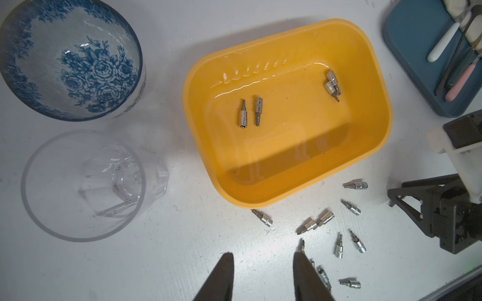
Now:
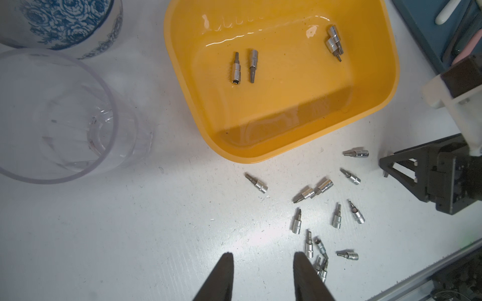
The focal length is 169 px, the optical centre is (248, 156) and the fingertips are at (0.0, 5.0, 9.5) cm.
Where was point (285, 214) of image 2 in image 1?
[289, 244]
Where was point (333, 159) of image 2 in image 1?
[334, 191]
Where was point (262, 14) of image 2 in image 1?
[266, 67]
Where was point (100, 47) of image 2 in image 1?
[127, 109]
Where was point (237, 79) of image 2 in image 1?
[244, 124]
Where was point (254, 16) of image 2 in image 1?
[259, 68]
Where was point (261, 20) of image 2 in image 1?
[265, 71]
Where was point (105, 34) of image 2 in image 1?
[132, 100]
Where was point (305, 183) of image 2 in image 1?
[308, 215]
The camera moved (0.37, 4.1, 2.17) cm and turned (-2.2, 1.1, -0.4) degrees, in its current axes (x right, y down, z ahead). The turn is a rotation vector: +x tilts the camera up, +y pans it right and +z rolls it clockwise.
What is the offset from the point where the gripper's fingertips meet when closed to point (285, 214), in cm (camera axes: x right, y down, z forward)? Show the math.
Match in image 1: (289, 244)
Lens distortion: small, but non-square pixels can throw off triangulation
Depth ≈ 24.8 cm
Right of the camera ≈ 5.3 cm
Down from the camera ≈ 7.9 cm
From the fingertips = (right, down, depth) − fingertips = (5.3, 7.9, 24.8) − (0.0, 5.0, 9.5) = (5.3, 2.9, 15.3) cm
Between the fingers? no
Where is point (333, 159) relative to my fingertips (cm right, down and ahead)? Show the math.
Match in image 1: (334, 191)
Lens distortion: small, but non-square pixels can throw off triangulation
Depth ≈ 26.4 cm
Right of the camera = (x − centre x) × depth / focal length = (333 − 248) × 26.4 / 169 = 13.3 cm
Down from the camera = (y − centre y) × depth / focal length = (159 − 156) × 26.4 / 169 = 0.5 cm
From the fingertips = (right, down, depth) − fingertips = (13.3, 0.5, 26.4) − (0.0, 5.0, 9.5) = (13.3, -4.5, 16.9) cm
Between the fingers? no
